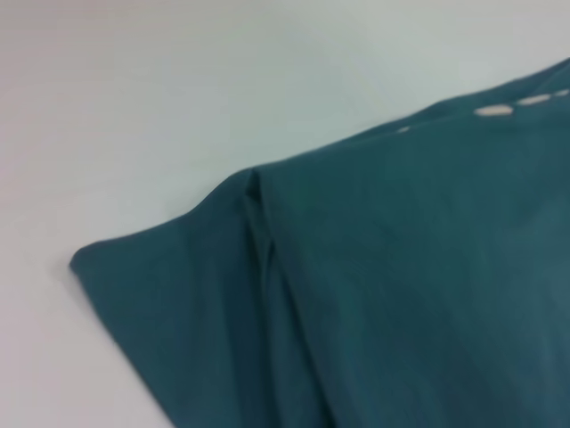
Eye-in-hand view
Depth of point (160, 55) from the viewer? ~479 millimetres.
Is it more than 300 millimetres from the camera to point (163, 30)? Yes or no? Yes.
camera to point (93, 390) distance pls ~254 millimetres.
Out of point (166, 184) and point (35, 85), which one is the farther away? Point (35, 85).
